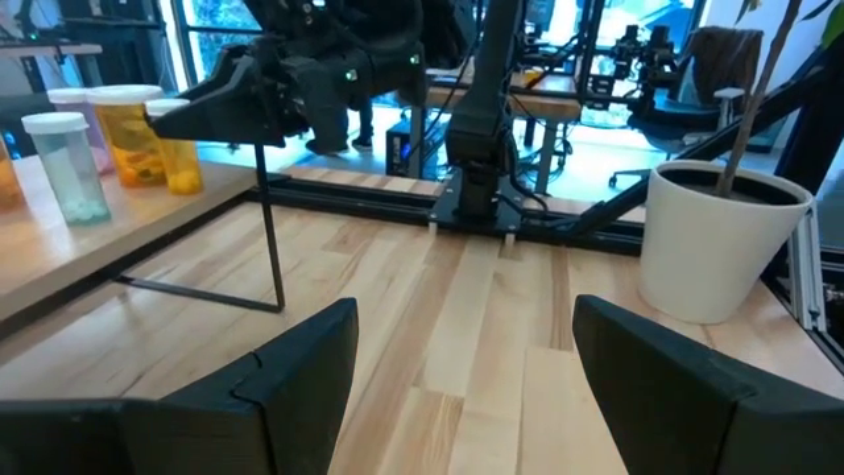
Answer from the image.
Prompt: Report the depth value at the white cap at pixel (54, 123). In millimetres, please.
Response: 231

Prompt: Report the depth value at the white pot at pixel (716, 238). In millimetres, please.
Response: 368

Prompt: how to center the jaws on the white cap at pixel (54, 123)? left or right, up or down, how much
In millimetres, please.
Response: left: 214 and up: 37

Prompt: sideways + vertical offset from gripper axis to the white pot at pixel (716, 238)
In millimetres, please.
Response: right: 241 and down: 67

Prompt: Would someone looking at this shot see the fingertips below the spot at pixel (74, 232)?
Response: yes

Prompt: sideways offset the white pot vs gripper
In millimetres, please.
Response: right: 241

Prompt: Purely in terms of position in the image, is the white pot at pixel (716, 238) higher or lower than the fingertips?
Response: higher

